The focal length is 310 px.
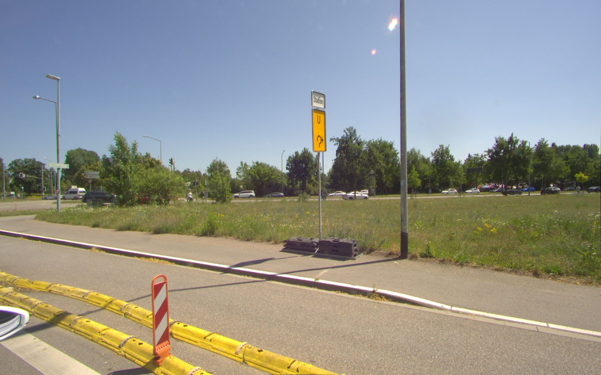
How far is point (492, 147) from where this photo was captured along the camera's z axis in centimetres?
5503

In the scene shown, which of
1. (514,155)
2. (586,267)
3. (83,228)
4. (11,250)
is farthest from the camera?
(514,155)

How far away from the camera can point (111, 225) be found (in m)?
12.6

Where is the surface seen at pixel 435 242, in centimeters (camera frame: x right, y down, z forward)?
(335, 118, 764)

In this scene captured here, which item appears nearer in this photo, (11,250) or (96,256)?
(96,256)

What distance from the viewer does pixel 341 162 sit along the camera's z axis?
44741 millimetres

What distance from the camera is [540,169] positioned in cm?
5593

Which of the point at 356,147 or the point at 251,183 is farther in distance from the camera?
the point at 251,183

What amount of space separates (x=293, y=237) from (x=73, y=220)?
12216 millimetres

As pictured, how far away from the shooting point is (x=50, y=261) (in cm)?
709

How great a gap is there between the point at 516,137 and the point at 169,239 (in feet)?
195

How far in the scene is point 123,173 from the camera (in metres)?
24.3

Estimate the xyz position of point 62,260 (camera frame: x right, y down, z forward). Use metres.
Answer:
(-5.59, 1.51, 7.21)

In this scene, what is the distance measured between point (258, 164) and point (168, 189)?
41145 mm

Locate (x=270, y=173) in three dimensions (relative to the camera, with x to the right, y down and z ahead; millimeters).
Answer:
(-6648, -4098, 66520)

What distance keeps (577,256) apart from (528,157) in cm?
5650

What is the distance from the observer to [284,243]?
26.9ft

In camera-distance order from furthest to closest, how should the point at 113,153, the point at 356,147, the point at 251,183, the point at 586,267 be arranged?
1. the point at 251,183
2. the point at 356,147
3. the point at 113,153
4. the point at 586,267

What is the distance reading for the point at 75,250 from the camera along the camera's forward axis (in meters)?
8.53

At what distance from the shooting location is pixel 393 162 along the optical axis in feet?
238

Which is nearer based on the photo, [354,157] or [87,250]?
[87,250]

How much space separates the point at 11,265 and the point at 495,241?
1079cm

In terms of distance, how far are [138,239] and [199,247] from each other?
2.87 metres
